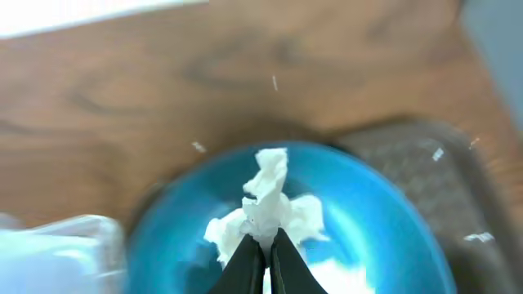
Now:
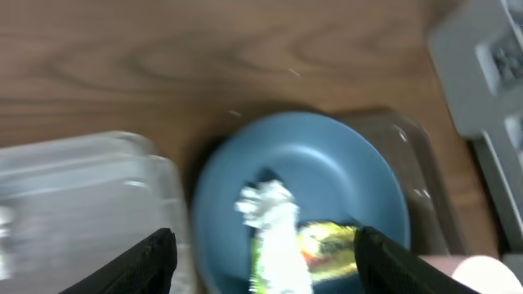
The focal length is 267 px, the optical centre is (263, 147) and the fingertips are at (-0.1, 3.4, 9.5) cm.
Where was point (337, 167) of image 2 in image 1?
[339, 212]
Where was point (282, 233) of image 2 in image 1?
out of view
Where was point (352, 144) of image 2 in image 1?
[353, 180]
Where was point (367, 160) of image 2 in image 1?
[378, 200]
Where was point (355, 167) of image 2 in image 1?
[363, 212]
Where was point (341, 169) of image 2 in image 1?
[344, 216]
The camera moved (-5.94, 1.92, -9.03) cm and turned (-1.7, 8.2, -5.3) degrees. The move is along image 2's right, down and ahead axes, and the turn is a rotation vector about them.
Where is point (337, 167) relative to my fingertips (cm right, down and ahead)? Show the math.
Match in image 1: (339, 212)
Lens distortion: small
Corrected for the turn = (339, 212) rotated by (1.7, -8.2, 5.3) degrees = (293, 207)
Shift in x = 293 - 337 = -44 px
Pixels from centre = 293 - 263 = 30 px
Depth = (focal length * move right - pixels from centre * move ahead) / shift = (267 * (-5.94) - 30 * (-9.03)) / (-44) = (-1585.98 - (-270.9)) / (-44) = -1315.08 / (-44) = 29.9 cm
Right of the camera = (x - centre x) * depth / focal length = (337 - 263) * 29.9 / 267 = 8.3 cm
Down from the camera = (y - centre y) * depth / focal length = (167 - 147) * 29.9 / 267 = 2.2 cm
Offset = (right, down, depth) - fingertips = (8.3, 2.2, 29.9) - (-0.1, 3.4, 9.5) = (8.4, -1.2, 20.4) cm
Between the fingers? no
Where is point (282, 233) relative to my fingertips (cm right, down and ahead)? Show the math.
Match in image 1: out of view, so can't triangulate
Estimated depth ≈ 25.0 cm
Right of the camera = (x - centre x) * depth / focal length = (282 - 263) * 25.0 / 267 = 1.8 cm
Down from the camera = (y - centre y) * depth / focal length = (233 - 147) * 25.0 / 267 = 8.1 cm
Offset = (right, down, depth) - fingertips = (1.8, 8.1, 25.0) - (-0.1, 3.4, 9.5) = (1.9, 4.7, 15.5) cm
Between the fingers? no
